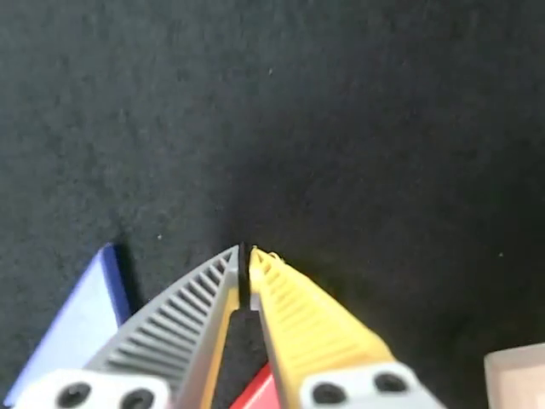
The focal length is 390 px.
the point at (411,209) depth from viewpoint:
11.5 centimeters.
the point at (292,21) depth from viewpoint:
10.9 centimeters.
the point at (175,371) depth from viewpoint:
8.0 centimeters.
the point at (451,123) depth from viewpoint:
10.8 centimeters.
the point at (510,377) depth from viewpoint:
10.5 centimeters.
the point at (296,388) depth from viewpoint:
7.5 centimeters.
